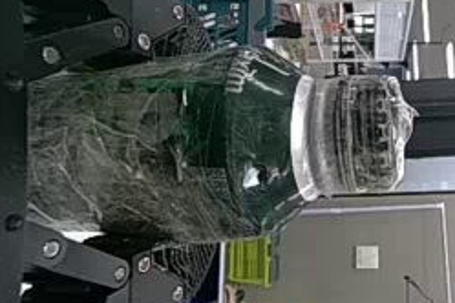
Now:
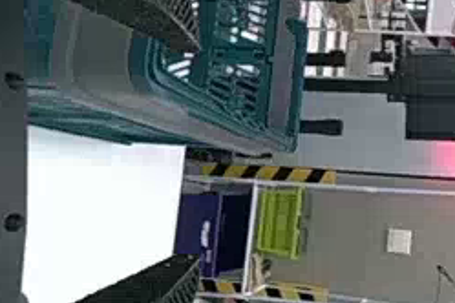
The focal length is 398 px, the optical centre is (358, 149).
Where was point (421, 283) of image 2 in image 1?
[391, 295]
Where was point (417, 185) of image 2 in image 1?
[379, 202]
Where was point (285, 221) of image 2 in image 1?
[256, 251]
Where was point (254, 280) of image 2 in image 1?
out of view
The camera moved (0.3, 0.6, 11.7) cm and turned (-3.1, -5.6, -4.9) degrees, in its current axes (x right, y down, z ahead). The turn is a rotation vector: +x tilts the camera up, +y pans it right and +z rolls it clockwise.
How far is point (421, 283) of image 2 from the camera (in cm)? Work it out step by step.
Same point in image 1: (391, 295)
Lens distortion: small
With the camera's turn undone = (391, 295) rotated by (3.1, 5.6, 4.9) degrees = (418, 276)
Disparity in y = 276 − 283 = -7 px, too small to triangulate
Depth by eye ≈ 205.9 cm
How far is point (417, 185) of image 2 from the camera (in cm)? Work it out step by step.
Same point in image 1: (379, 202)
Lens distortion: small
With the camera's turn undone = (379, 202) rotated by (3.1, 5.6, 4.9) degrees = (414, 184)
Disparity in x = 414 − 417 = -3 px, too small to triangulate
Depth by eye ≈ 216.0 cm
